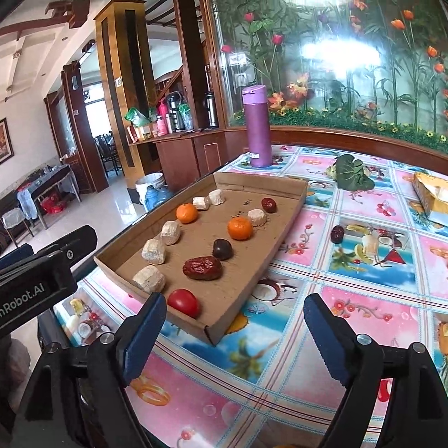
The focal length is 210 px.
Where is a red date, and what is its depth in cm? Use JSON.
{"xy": [202, 268], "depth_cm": 22.9}
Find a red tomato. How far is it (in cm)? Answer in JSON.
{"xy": [182, 301], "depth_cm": 19.1}
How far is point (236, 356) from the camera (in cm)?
16.6
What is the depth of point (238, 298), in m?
0.184
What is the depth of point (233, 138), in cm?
143.6
